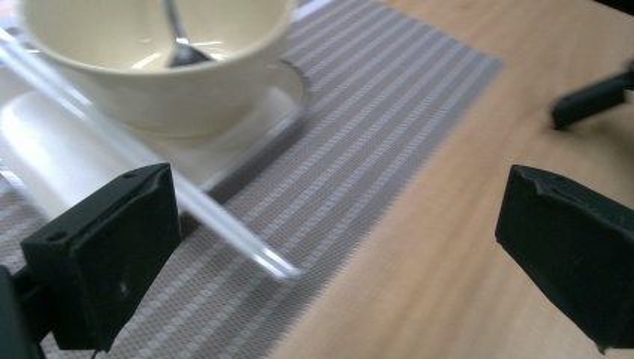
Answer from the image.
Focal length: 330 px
**Which has the lower depth value, point (556, 72) or point (111, 135)?**
point (111, 135)

**How do point (229, 136) and point (444, 335) compare, which is closer to the camera?**
point (444, 335)

**Give an estimate of the distance between point (556, 72) and point (232, 171). [centimetres] Number only.**
26.4

**Straight-line distance, point (229, 136) to point (513, 115) in centimetres? Number only.**
19.2

